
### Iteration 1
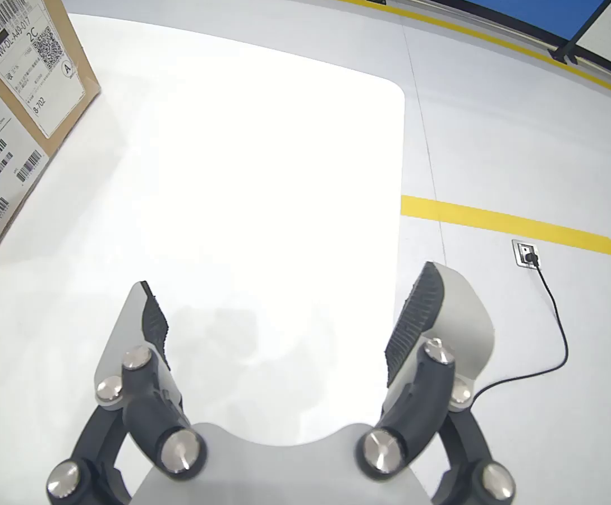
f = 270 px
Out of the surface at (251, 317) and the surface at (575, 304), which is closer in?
The surface at (251, 317).

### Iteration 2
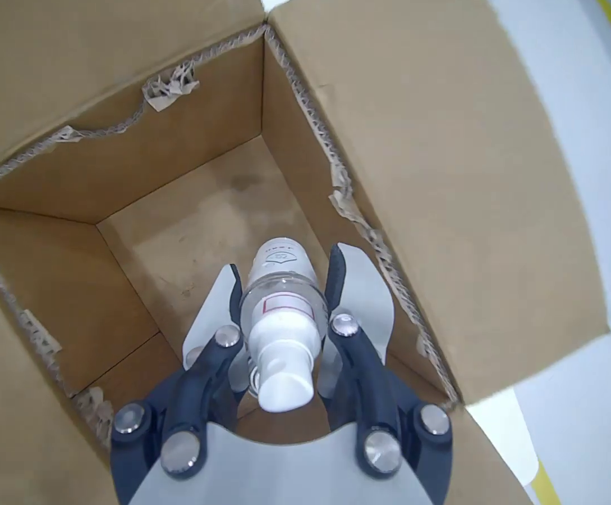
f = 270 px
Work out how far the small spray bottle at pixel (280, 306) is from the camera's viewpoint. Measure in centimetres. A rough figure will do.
Around 9 cm.
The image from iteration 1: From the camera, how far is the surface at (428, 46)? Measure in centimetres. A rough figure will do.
Around 154 cm.
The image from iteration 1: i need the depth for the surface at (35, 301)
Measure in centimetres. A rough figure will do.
Around 21 cm.
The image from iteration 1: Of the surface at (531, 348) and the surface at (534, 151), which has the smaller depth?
The surface at (531, 348).
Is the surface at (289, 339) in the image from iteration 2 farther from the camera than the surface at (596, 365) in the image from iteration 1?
No.
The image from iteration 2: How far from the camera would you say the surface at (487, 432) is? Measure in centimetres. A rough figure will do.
Around 39 cm.
